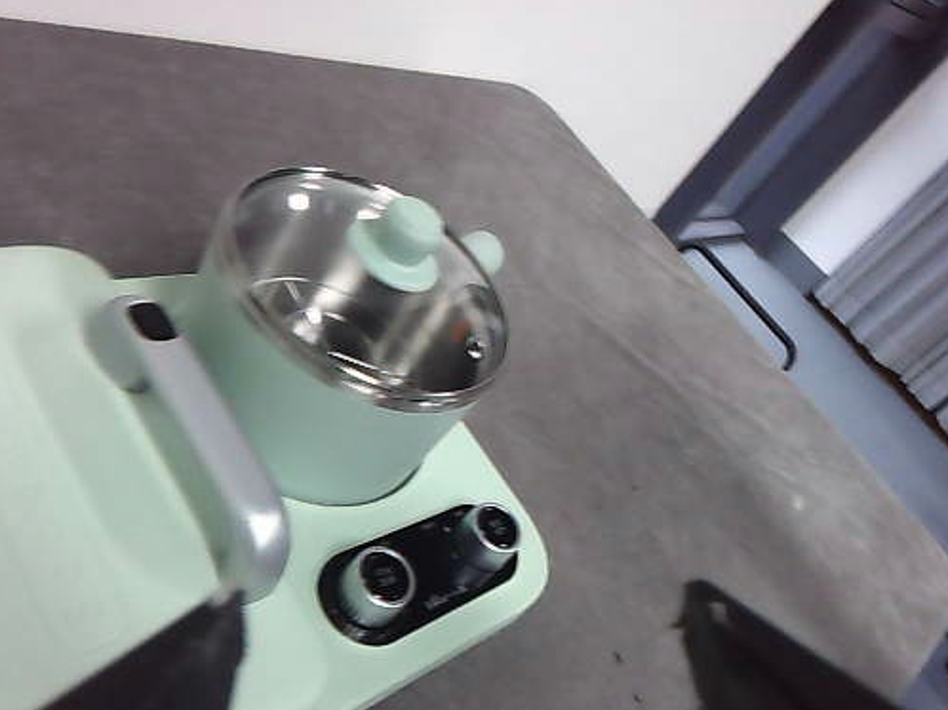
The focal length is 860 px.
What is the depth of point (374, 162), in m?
0.79
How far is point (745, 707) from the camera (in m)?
0.10
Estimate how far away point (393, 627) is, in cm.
40.9
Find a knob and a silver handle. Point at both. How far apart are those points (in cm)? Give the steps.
Knob: at (379, 579), depth: about 40.1 cm
Silver handle: at (134, 337), depth: about 35.2 cm
Difference across the image: about 14.4 cm
Depth difference = 40.1 - 35.2 = 4.9 cm
Distance = sqrt(difference across the image^2 + depth difference^2) = sqrt(14.4^2 + 4.9^2) = 15.2 cm
